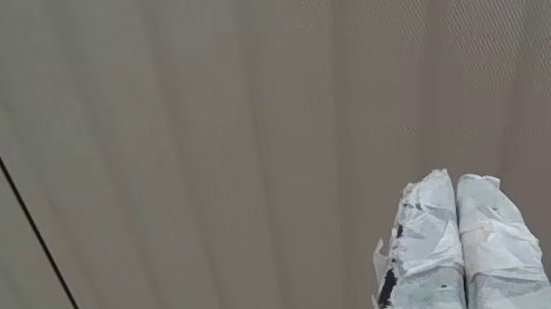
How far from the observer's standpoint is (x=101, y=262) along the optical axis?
1.431 ft

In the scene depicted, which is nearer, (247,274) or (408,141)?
(408,141)

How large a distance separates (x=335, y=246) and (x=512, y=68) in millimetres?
157

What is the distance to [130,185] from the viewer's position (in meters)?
0.388

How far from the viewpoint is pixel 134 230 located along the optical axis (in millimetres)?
412

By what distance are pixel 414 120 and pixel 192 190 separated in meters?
0.137

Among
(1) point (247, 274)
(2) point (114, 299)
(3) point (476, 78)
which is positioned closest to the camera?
(3) point (476, 78)

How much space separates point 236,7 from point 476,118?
12.9cm

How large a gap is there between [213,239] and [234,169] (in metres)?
0.060

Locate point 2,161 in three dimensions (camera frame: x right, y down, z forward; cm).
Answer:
(-15.1, 0.6, 39.7)

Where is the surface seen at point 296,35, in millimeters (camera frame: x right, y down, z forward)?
(11, -55, 309)

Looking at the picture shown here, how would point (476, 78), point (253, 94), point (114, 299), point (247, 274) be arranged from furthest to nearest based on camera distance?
point (114, 299), point (247, 274), point (253, 94), point (476, 78)

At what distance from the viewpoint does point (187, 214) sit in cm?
39.5

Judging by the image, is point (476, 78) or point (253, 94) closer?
point (476, 78)

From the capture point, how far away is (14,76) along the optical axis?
1.165 feet

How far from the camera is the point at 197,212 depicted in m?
0.393

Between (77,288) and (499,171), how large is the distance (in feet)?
0.973

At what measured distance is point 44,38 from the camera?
337 millimetres

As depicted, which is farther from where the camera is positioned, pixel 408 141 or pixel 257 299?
pixel 257 299

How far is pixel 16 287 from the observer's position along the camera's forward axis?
47.0cm

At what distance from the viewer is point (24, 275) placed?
0.461m

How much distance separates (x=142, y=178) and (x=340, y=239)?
4.73 inches

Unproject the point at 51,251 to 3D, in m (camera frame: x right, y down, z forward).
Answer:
(-0.141, 0.064, 0.438)
